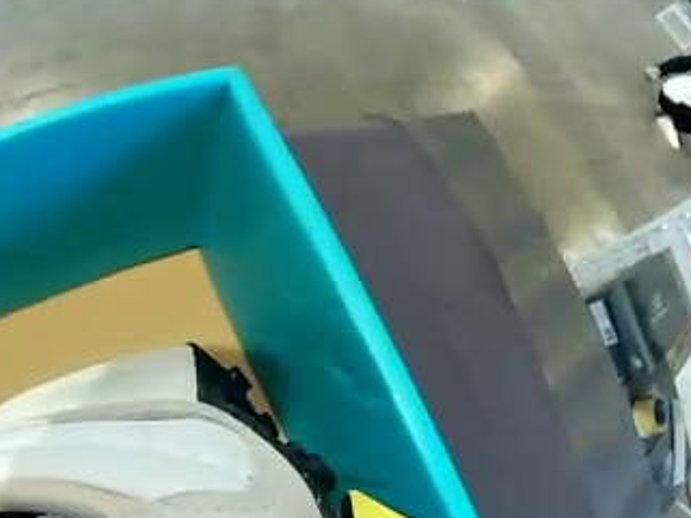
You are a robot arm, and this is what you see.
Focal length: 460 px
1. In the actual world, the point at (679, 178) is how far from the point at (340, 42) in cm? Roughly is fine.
269cm
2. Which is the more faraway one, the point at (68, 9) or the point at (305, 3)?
The point at (305, 3)
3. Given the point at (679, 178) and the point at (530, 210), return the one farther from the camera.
The point at (679, 178)
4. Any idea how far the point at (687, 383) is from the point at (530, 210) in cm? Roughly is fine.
202cm
